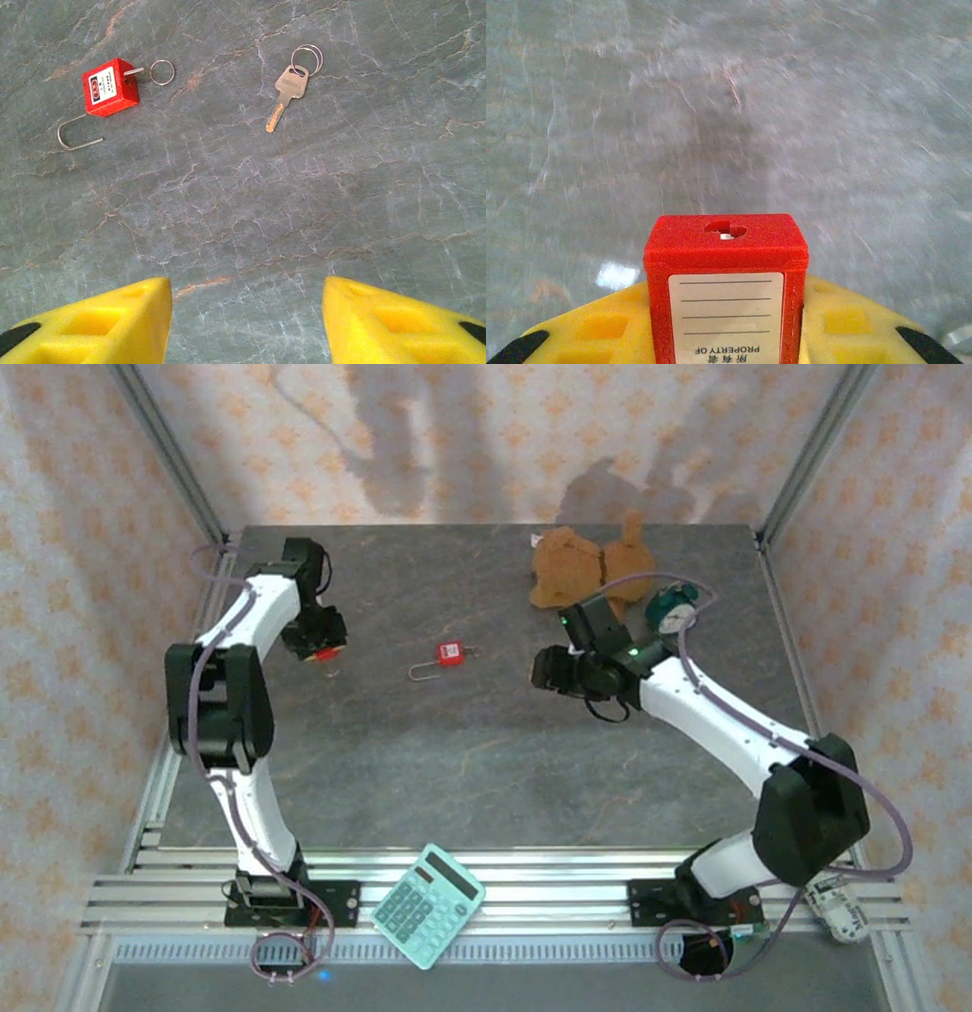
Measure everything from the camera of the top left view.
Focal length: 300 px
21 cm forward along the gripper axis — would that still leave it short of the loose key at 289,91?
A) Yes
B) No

B

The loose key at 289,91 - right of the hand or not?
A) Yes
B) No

A

